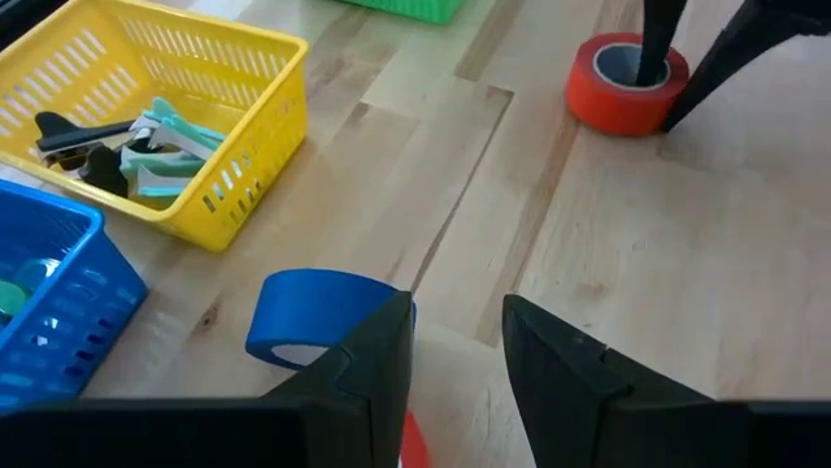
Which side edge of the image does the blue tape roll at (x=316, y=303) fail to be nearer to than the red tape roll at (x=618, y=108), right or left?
Right.
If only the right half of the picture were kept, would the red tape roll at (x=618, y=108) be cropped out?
No.
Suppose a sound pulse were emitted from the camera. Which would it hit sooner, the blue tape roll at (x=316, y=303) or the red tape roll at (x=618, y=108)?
The blue tape roll.
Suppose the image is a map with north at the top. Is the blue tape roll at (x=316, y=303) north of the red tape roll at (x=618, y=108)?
No.
